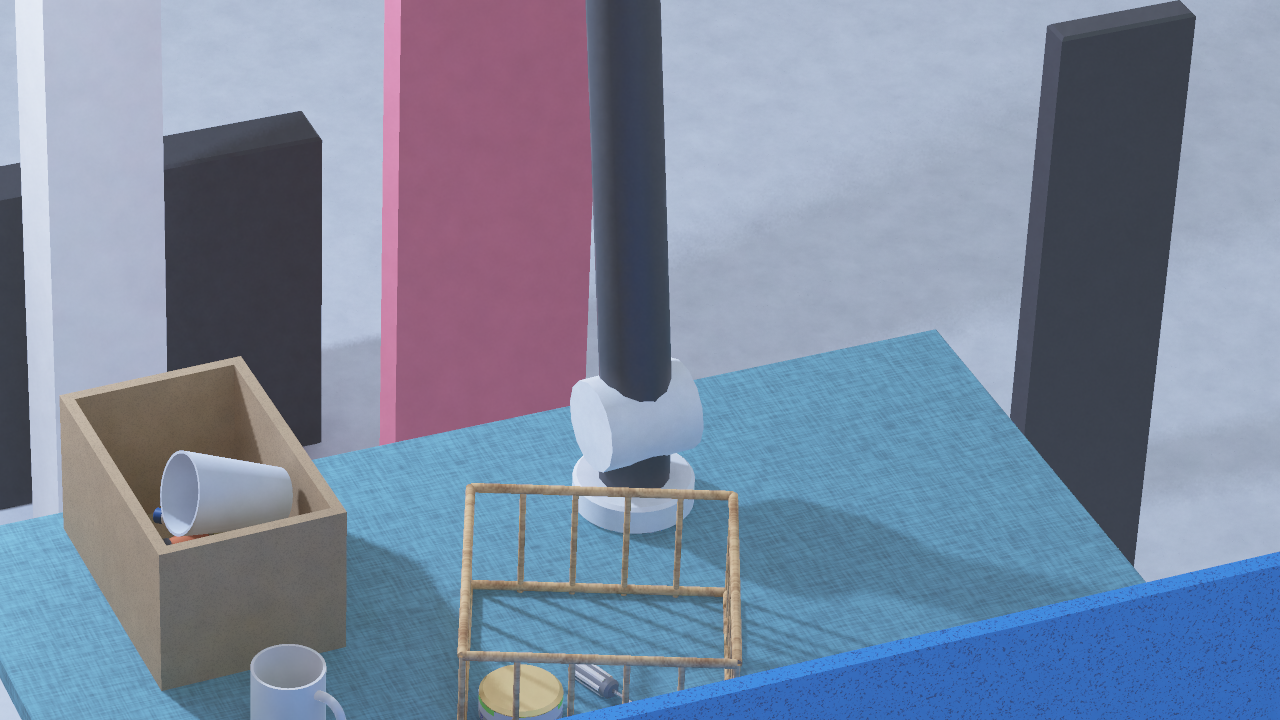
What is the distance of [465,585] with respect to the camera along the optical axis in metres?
5.119

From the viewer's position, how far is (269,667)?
5114 mm

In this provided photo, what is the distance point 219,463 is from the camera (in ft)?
17.016

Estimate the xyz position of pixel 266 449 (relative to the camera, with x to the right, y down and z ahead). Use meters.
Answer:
(-0.387, 0.093, 5.322)

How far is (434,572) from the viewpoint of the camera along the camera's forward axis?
536.2 centimetres

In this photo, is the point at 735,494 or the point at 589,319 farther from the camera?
the point at 589,319

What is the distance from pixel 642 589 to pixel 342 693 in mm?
352

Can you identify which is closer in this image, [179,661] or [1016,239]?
[179,661]

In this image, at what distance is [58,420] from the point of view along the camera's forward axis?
6563 mm

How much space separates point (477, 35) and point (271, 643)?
1.250 m

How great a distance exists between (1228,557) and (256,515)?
2.042 m

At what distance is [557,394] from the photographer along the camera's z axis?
259.54 inches

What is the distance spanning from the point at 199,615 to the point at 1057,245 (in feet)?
4.993

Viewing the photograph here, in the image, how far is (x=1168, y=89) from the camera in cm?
620.3

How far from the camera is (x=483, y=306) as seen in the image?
6467mm

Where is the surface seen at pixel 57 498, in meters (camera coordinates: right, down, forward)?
(-0.753, 0.179, 6.634)

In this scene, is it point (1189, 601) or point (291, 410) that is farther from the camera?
point (291, 410)
